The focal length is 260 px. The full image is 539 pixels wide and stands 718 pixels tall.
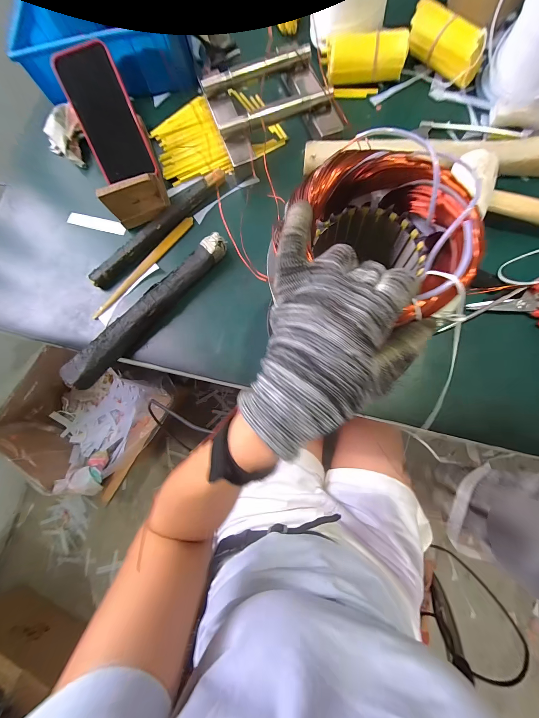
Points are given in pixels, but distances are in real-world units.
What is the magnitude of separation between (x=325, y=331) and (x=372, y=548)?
437 mm

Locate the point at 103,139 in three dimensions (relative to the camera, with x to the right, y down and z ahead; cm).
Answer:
(-24.9, -32.9, 39.3)

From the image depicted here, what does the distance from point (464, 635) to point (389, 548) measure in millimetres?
808

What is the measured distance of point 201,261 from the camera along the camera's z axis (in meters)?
0.376

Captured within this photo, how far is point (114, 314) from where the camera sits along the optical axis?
0.397 metres

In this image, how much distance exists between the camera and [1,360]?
0.815m

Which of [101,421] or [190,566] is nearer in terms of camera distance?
[190,566]

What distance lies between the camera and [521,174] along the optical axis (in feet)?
1.190

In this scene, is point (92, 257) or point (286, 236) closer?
point (286, 236)

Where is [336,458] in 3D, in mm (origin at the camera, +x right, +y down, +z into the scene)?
(141, 209, 553)

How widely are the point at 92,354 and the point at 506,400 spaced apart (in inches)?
21.21

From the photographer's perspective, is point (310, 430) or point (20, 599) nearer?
point (310, 430)

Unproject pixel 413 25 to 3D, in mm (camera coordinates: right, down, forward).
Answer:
(218, -506, 398)

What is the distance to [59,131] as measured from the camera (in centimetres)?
44.8

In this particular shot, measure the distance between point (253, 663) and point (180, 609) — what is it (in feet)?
0.211

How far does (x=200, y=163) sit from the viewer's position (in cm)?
43.7

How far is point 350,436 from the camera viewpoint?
0.553 meters

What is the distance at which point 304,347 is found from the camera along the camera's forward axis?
0.152m

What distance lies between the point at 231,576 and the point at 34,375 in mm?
778

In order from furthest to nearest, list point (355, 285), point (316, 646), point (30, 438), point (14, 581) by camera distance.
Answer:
point (14, 581) → point (30, 438) → point (316, 646) → point (355, 285)

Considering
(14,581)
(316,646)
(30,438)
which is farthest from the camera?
(14,581)

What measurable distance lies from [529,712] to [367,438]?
99.5 centimetres

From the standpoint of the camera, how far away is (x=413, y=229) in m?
0.215
